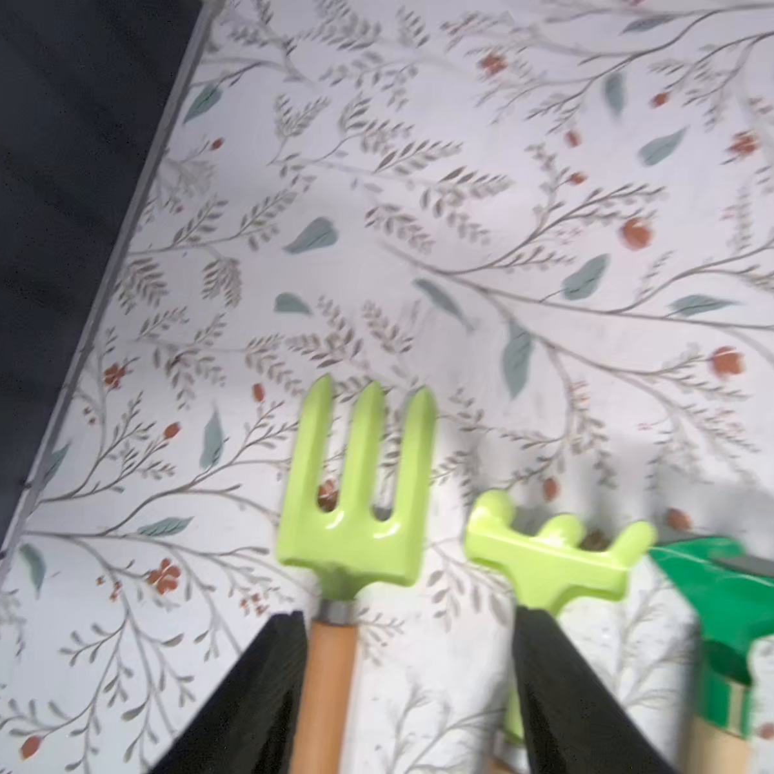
[request] How far should I advance the hand so its fingertips are level with the hand rake at pixel (355,549)?
1. 14.4 cm 2. 8.8 cm
[reply] 2. 8.8 cm
[request] I need to line up with the hand rake at pixel (355,549). How far sideways?
1. 2.3 cm to the left 2. 2.3 cm to the right
[reply] 1. 2.3 cm to the left
